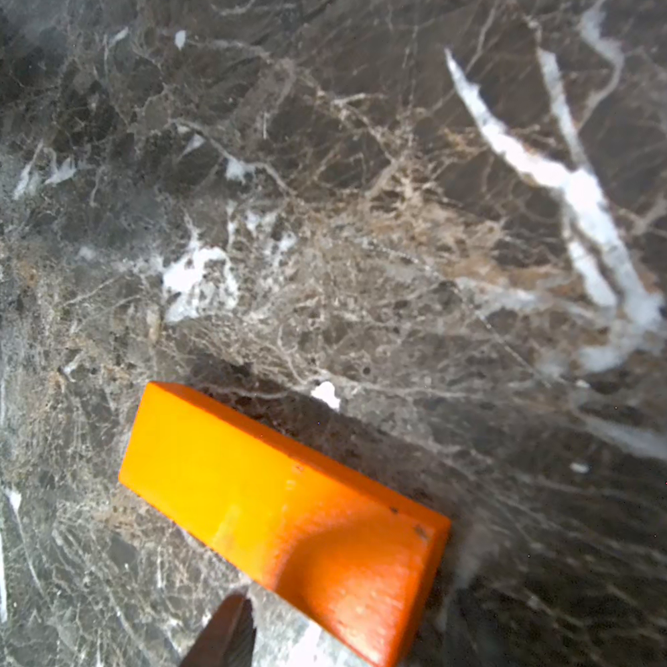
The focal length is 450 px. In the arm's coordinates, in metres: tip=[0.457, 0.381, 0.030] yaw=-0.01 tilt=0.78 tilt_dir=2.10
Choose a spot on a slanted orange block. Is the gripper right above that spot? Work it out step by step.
Slanted orange block: at (323, 536)
Spot straight below the gripper: (344, 613)
Error right in the image ~ -0.003 m
Error up in the image ~ 0.015 m
Image right, in the arm's axes = (cos(yaw), sin(yaw)) = (cos(-0.01), sin(-0.01)) = (1.000, -0.010)
Image up, in the arm's axes = (-sin(yaw), cos(yaw)) = (0.010, 1.000)
Move = error right * image right + error up * image up = -0.003 * (1.000, -0.010) + 0.015 * (0.010, 1.000) = (-0.003, 0.015) m
Goal = tip + move = (0.457, 0.381) + (-0.003, 0.015) = (0.454, 0.396) m
Distance to move = sqrt((-0.003)**2 + 0.015**2) = 0.015 m
Lined up (within 0.02 m)? 0.015 < 0.02, so yes
